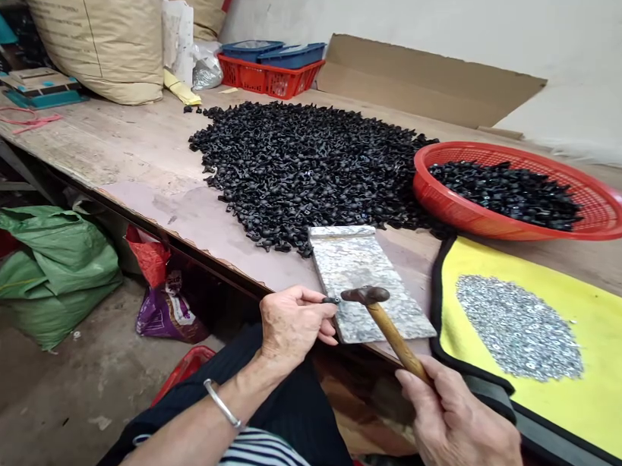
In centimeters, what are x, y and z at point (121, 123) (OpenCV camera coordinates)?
(-49.4, -39.0, 51.4)

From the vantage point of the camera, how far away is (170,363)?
2.515ft

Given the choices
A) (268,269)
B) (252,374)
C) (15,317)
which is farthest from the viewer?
(15,317)

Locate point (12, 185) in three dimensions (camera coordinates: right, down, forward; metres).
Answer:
(-0.838, -0.179, 0.463)

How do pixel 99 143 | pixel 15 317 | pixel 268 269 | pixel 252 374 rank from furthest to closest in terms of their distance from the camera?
pixel 15 317 → pixel 99 143 → pixel 268 269 → pixel 252 374

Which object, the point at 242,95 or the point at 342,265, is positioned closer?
the point at 342,265

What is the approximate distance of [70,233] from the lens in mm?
468

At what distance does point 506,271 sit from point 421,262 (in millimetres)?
127

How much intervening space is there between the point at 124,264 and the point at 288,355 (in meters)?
0.86

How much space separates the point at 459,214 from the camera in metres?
0.46

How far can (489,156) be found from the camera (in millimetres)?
614

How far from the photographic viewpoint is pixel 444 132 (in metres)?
0.86

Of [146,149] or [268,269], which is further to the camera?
[146,149]

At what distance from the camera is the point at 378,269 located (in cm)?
39.5

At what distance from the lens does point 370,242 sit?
42.8 cm

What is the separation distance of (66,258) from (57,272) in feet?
0.21

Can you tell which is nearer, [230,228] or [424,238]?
[230,228]

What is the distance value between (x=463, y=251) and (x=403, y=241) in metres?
0.08

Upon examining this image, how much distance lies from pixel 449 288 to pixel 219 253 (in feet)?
1.07

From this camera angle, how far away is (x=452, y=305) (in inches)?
15.01

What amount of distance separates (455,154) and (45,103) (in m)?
1.05

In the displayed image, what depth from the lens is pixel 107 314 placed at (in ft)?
2.60

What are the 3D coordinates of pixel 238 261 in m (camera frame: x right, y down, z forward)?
(-0.108, 0.057, 0.346)
